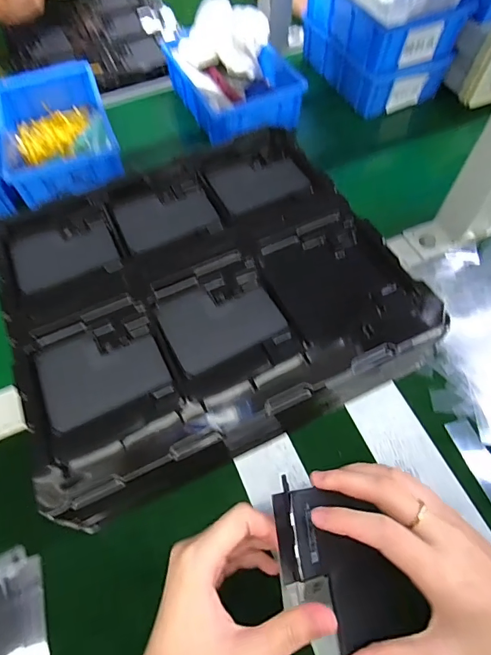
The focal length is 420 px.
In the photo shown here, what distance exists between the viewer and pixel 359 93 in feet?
1.877

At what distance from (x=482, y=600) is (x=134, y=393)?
0.242 meters

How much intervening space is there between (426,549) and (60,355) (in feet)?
0.908

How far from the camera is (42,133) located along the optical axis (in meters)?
0.546

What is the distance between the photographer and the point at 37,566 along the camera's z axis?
13.10 inches

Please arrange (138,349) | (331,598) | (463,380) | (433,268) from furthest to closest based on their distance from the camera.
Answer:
(433,268), (463,380), (138,349), (331,598)

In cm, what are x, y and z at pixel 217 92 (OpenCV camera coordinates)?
(-4.1, -33.1, 56.0)

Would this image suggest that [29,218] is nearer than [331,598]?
No

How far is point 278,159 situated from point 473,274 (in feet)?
0.794

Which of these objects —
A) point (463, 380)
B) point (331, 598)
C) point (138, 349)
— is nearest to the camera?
point (331, 598)

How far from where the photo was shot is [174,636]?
24.8 cm

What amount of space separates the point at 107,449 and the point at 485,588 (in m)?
0.239

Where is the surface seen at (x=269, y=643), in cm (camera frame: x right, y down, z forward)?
(1.2, 16.6, 24.0)

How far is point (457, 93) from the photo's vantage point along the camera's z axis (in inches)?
22.96

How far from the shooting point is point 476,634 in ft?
0.822

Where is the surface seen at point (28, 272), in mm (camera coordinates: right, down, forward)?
(-199, -52, 368)

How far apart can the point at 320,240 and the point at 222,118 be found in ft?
0.809

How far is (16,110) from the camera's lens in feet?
1.843

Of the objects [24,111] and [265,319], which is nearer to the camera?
[265,319]

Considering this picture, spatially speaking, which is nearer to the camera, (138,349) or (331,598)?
(331,598)

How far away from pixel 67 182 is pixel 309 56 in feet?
1.435

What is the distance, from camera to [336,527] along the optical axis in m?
0.255

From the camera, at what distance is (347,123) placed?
60.9 centimetres
